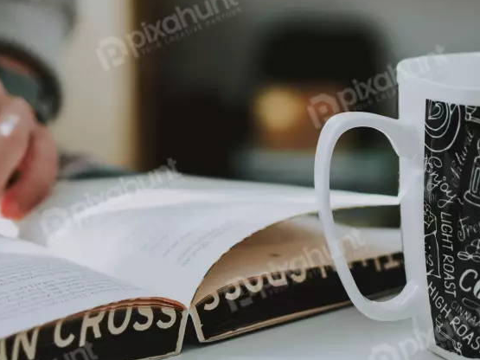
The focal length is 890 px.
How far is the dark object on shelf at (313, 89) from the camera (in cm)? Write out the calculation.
Edges: (254, 82), (394, 82)
Physical size ~ 24.5 cm
Size in the image = 394 - 254 = 140 px
Depth = focal length * physical size / size in the image = 890 * 24.5 / 140 = 155.8 cm
